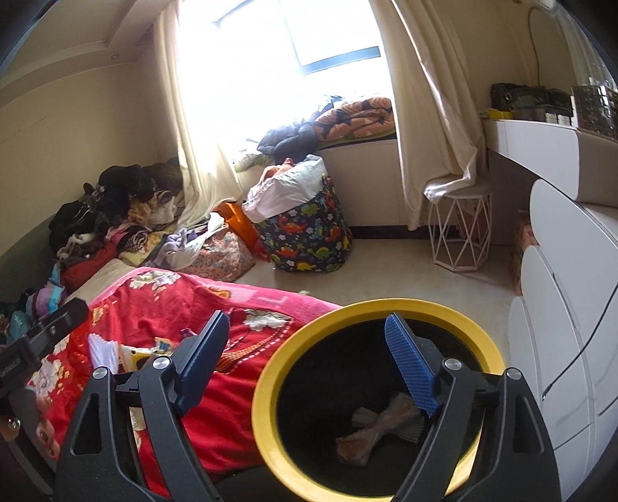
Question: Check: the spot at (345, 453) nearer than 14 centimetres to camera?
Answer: No.

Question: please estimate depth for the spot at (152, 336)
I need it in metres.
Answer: 0.363 metres.

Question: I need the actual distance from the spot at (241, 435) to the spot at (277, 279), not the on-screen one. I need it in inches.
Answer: 49.0 inches.

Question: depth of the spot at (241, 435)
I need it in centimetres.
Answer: 21.0 centimetres.

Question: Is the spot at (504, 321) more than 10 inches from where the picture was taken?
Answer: Yes.

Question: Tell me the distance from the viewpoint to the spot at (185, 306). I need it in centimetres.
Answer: 42.3 centimetres.

